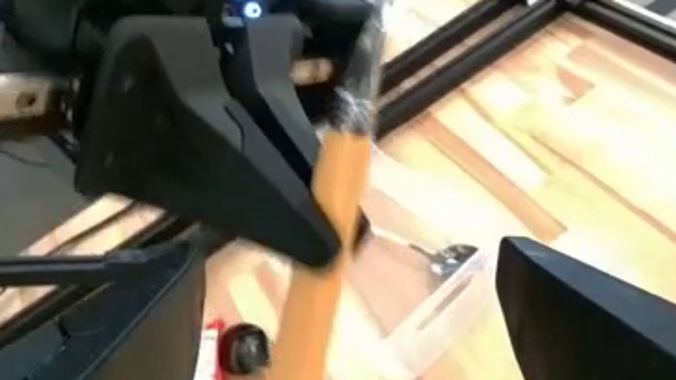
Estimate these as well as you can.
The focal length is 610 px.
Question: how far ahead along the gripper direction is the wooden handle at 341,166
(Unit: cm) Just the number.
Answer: 4.9

